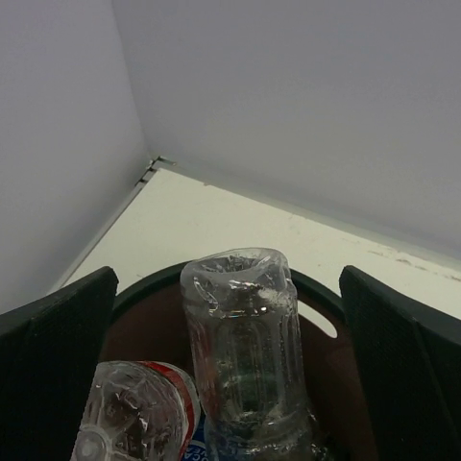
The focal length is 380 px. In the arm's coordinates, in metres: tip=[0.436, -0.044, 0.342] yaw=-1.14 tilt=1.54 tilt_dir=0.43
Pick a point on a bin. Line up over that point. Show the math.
Bin: pixel (320, 293)
Spot straight below the gripper: (232, 453)
Error right in the picture ~ 0.060 m
Error up in the picture ~ 0.053 m
Picture right, in the arm's axes = (cos(yaw), sin(yaw)) = (cos(-1.14), sin(-1.14)) = (0.418, -0.909)
Picture up, in the arm's axes = (-sin(yaw), cos(yaw)) = (0.909, 0.418)
Move = error right * picture right + error up * picture up = 0.060 * (0.418, -0.909) + 0.053 * (0.909, 0.418) = (0.073, -0.032) m
Target = tip + move = (0.436, -0.044) + (0.073, -0.032) = (0.509, -0.076) m
Length of the move = sqrt(0.073**2 + (-0.032)**2) = 0.080 m
Lined up before the move (within 0.02 m)? 0.080 >= 0.02, so no
